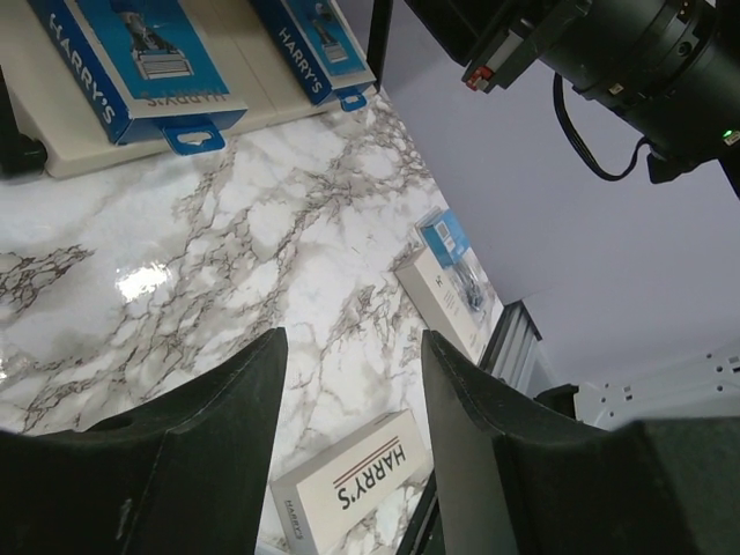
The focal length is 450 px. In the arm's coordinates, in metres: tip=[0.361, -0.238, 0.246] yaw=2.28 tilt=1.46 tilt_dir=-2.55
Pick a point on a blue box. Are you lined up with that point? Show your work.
Blue box: pixel (137, 57)
Spot straight below the gripper: (100, 439)
Error right in the picture: about -0.072 m, ignoring height (the point only appears right of the landing spot because of the viewpoint)
Error up in the picture: about 0.243 m
Picture right, in the arm's axes = (cos(yaw), sin(yaw)) = (cos(2.28), sin(2.28)) = (-0.651, 0.759)
Picture up, in the arm's axes = (-sin(yaw), cos(yaw)) = (-0.759, -0.651)
Move = error right * picture right + error up * picture up = -0.072 * (-0.651, 0.759) + 0.243 * (-0.759, -0.651) = (-0.138, -0.213) m
Goal = tip + move = (0.361, -0.238) + (-0.138, -0.213) = (0.223, -0.451) m
Distance to move = sqrt((-0.138)^2 + (-0.213)^2) = 0.254 m
Lined up (within 0.02 m)? 0.254 >= 0.02, so no
